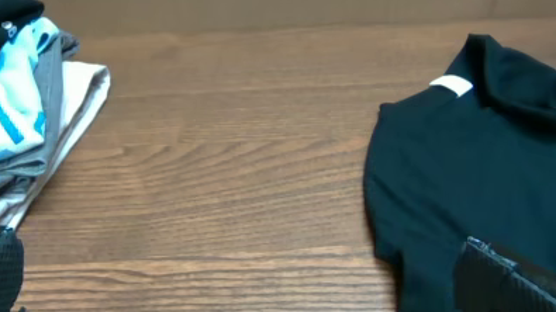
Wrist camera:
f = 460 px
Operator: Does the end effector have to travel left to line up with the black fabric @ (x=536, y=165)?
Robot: no
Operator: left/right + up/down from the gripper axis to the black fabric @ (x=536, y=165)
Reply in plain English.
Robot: To line the gripper up with the black fabric @ (x=536, y=165) in its own frame, it should move 23.3 centimetres to the right and 13.8 centimetres down.
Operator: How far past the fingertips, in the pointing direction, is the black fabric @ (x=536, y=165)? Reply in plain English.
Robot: The axial distance from the jaws to the black fabric @ (x=536, y=165) is 22.7 centimetres.
